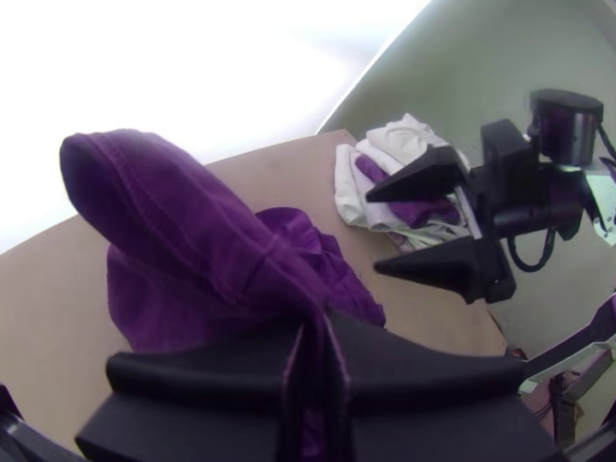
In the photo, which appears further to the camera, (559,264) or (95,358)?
(559,264)

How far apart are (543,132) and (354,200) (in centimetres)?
38.2

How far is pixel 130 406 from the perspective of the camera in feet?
0.118

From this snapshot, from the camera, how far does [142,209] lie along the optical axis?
95mm

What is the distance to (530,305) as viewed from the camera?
1568mm

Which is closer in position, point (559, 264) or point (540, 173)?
point (540, 173)

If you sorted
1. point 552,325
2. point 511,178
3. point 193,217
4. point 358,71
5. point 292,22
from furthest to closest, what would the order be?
point 552,325 → point 358,71 → point 292,22 → point 511,178 → point 193,217

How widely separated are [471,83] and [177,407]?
1.866 m

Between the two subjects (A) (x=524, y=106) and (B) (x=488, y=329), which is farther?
(A) (x=524, y=106)

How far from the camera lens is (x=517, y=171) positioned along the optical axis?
0.565 feet

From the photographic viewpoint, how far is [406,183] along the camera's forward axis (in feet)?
0.854

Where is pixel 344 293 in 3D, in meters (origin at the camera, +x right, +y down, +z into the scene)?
(0.046, 0.078, 0.365)

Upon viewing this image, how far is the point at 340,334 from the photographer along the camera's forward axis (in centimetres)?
7.1

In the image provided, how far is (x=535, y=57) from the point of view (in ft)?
3.421

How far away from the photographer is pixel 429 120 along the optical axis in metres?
1.627

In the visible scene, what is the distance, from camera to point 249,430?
35mm

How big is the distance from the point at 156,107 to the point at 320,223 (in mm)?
417

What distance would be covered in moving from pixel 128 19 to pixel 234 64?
0.286m

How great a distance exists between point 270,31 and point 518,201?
1.936 feet

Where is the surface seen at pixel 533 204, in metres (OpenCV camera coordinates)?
(0.185, -0.023, 0.190)

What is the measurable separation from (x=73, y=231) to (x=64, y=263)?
0.045 m

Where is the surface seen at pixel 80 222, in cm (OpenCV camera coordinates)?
(-28.9, -1.3, 29.5)

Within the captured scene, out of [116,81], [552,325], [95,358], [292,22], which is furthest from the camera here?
[552,325]
